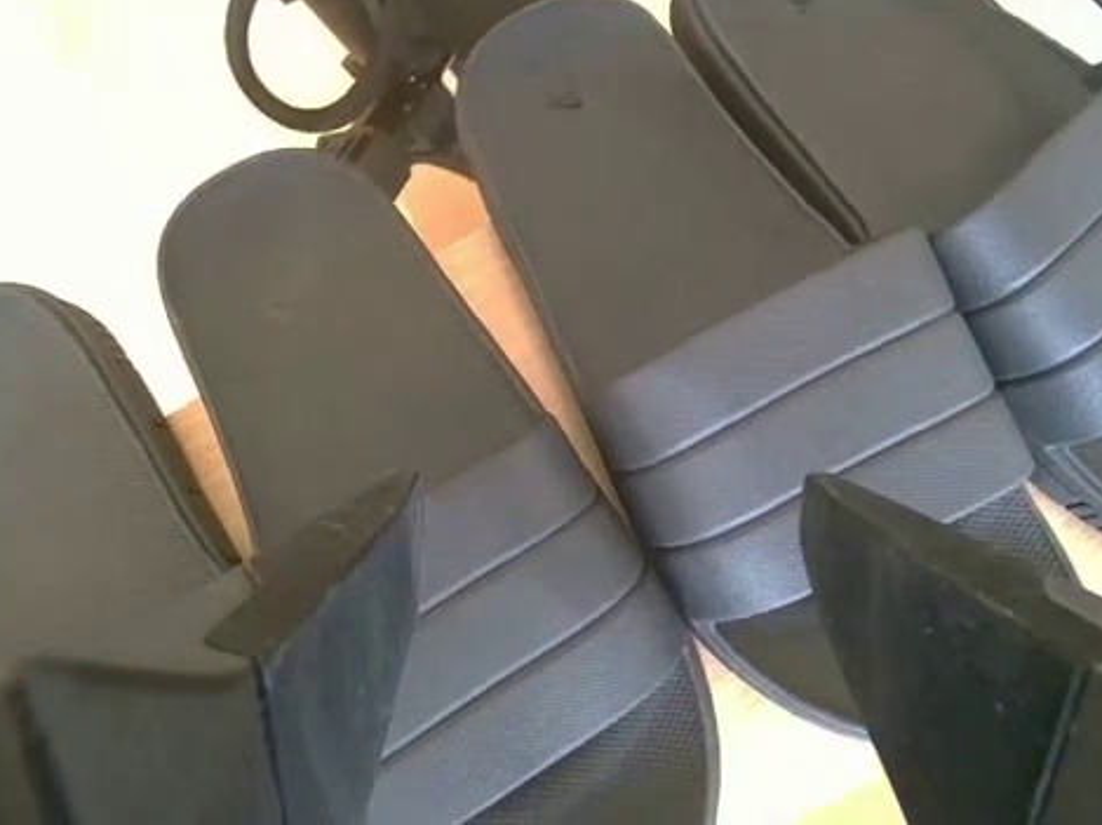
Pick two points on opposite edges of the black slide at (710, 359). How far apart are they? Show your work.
Actual size ≈ 8.9 cm
Opposite edges: (588, 419), (930, 253)
Apparent size = √((930 - 588)² + (419 - 253)²) = 380 px
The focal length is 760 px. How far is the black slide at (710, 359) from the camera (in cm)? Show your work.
Distance from the camera = focal length · actual size / apparent size = 760 · 8.9 / 380 = 17.8 cm
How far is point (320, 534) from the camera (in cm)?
8.4
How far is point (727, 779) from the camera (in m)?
0.210
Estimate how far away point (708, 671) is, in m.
0.210
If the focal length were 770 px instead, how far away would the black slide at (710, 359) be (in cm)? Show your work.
Distance from the camera = focal length · actual size / apparent size = 770 · 8.9 / 380 = 18.0 cm
